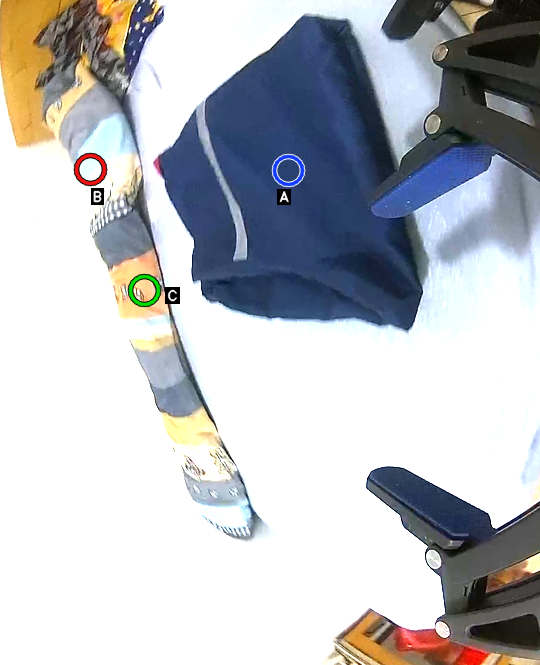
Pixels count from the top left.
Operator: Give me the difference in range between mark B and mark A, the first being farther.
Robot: 40.7 cm
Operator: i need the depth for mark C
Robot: 72.0 cm
